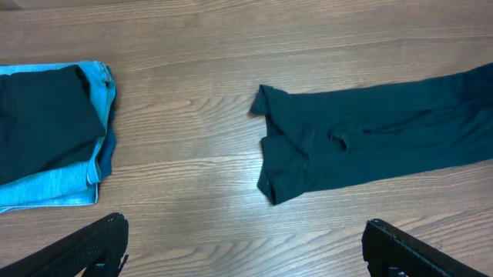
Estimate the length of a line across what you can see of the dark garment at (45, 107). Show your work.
True span: about 15.1 cm
Edge pixels: (41, 71), (53, 167)
Span in pixels = sqrt((53 - 41)^2 + (167 - 71)^2) = 97 px
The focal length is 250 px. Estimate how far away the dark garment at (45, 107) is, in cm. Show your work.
Depth = focal length * true span / span in pixels = 250 * 15.1 / 97 = 38.9 cm
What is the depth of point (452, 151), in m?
0.502
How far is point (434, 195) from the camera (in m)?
0.487
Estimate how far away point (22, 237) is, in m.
0.447
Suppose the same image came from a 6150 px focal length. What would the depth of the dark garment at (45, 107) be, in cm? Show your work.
Depth = focal length * true span / span in pixels = 6150 * 15.1 / 97 = 957.4 cm
